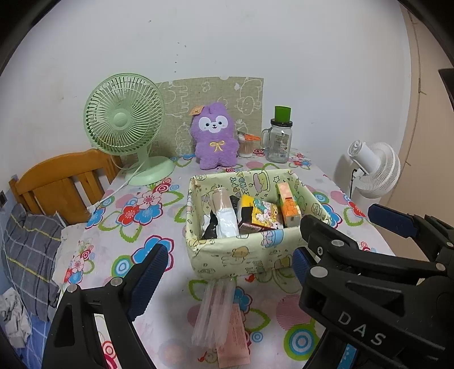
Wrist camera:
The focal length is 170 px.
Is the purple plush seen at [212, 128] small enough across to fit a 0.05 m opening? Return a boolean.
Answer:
false
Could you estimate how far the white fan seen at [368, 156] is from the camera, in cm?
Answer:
55.3 cm
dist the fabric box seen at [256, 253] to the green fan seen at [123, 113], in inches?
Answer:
15.2 in
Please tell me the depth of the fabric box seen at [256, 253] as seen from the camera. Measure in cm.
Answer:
20.6 cm
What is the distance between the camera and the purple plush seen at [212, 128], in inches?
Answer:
19.5 in
